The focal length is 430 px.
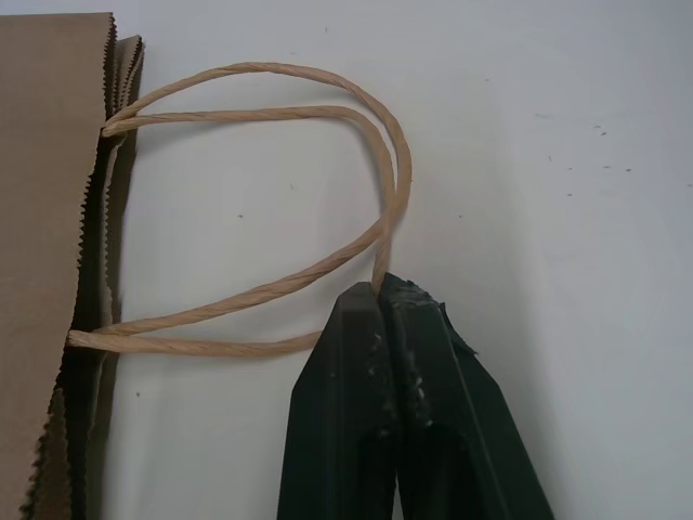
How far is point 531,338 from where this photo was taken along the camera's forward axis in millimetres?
94

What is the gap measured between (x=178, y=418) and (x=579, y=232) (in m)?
0.103

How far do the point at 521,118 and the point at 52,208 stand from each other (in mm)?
126

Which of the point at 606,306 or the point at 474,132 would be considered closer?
the point at 606,306

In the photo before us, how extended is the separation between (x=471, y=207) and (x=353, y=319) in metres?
0.053

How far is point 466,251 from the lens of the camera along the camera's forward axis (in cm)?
10.5

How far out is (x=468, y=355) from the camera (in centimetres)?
7.0

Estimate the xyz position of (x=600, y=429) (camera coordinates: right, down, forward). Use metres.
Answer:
(0.051, 0.034, 0.084)

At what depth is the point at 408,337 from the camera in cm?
6.8

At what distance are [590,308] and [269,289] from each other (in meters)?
0.073

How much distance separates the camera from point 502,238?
105 mm

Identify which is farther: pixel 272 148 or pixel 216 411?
pixel 272 148

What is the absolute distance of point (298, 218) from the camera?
0.367ft

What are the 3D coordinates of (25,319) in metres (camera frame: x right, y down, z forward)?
(-0.067, 0.012, 0.088)

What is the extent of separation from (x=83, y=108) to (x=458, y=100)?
0.354 ft

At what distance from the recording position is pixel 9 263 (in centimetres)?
9.6

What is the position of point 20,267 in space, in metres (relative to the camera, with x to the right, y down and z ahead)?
(-0.074, 0.001, 0.096)

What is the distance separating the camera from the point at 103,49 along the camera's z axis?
132mm

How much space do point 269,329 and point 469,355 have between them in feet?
0.156

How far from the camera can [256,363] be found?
9.4 cm

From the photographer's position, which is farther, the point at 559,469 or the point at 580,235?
the point at 580,235
